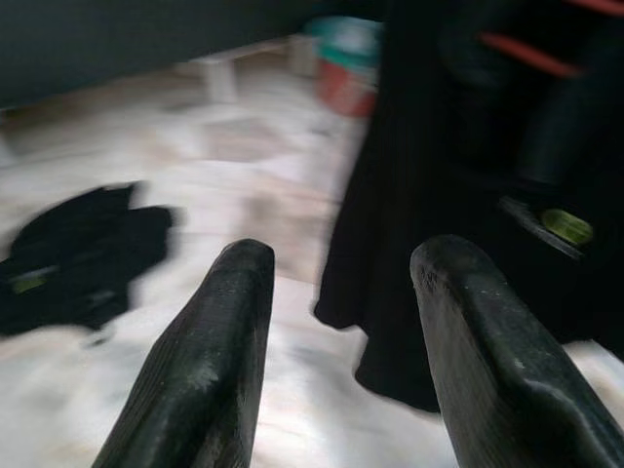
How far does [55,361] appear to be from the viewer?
800 millimetres

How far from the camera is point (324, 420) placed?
77.0 cm

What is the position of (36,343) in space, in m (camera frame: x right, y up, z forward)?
(-0.580, -0.230, 0.817)

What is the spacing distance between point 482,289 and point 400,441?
80.9 cm

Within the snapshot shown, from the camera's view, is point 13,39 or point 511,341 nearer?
point 511,341

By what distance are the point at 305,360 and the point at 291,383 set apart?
2.22 inches

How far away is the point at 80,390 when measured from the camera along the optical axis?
0.775 meters

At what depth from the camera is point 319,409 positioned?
30.76 inches

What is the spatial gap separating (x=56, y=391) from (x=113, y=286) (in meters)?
0.228

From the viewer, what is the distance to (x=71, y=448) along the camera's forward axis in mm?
728

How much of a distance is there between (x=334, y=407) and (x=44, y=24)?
104.6 cm

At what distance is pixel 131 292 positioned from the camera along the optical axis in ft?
2.911

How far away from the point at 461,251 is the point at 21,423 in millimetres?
951

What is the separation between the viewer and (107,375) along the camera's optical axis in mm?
789

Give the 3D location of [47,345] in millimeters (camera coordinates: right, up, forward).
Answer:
(-557, -233, 816)

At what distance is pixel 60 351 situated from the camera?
0.811 meters

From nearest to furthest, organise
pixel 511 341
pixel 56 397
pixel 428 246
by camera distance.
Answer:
pixel 511 341 < pixel 428 246 < pixel 56 397

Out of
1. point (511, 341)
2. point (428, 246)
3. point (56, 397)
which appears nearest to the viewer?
point (511, 341)

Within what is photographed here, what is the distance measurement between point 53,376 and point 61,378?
1.9 centimetres

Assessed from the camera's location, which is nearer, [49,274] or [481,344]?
[481,344]

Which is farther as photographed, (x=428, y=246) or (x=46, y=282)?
(x=46, y=282)

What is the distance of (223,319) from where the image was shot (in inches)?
2.66

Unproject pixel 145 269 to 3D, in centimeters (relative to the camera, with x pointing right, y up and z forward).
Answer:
(-39.5, -8.5, 91.8)
